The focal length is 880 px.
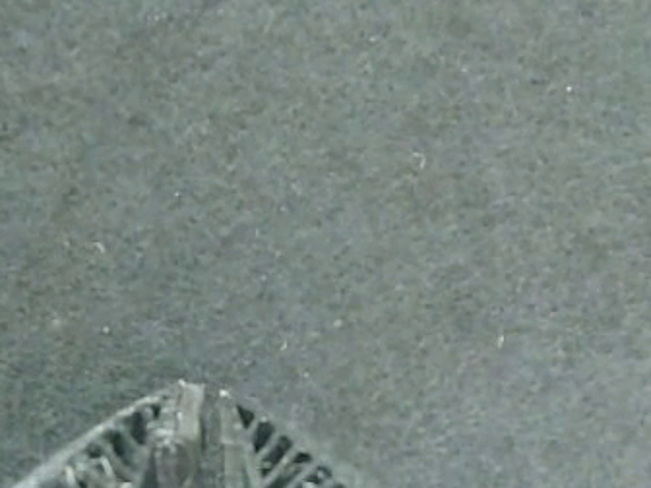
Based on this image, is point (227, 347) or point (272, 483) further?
point (227, 347)

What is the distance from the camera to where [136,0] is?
151mm

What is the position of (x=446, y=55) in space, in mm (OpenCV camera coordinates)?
(20, -31, 148)

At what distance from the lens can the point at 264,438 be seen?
118mm

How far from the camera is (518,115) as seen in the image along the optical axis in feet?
0.480

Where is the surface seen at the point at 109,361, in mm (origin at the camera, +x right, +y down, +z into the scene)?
(-36, 19, 142)

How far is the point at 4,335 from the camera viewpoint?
0.143 metres

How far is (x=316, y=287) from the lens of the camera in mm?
143

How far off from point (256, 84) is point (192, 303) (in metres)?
0.038

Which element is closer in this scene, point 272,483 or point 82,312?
point 272,483

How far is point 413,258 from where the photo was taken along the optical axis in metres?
0.143

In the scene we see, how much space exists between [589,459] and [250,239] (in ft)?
0.206

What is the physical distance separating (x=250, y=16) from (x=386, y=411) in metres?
0.070

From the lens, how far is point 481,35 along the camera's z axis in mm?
148

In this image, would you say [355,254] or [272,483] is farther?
[355,254]

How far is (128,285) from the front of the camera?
0.473ft

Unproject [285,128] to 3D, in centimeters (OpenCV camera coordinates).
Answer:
(-0.7, -1.9, 14.7)

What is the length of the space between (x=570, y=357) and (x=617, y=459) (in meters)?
0.017

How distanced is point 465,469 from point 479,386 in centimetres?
1.3

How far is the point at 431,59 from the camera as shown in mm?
148

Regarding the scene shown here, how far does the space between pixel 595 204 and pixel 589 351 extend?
0.076 ft
